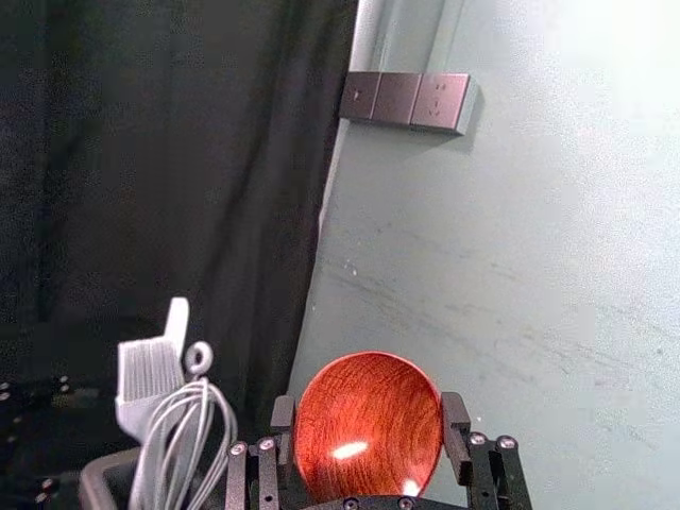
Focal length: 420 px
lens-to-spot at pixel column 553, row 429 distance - 614 millimetres.
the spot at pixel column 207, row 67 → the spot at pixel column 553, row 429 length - 805 millimetres.
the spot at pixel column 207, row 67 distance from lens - 720 millimetres.
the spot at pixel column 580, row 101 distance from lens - 587 millimetres.
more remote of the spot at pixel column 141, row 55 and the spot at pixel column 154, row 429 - The spot at pixel column 141, row 55.
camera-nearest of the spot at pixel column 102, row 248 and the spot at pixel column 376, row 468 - The spot at pixel column 376, row 468.
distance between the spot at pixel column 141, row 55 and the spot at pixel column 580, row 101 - 668 millimetres.
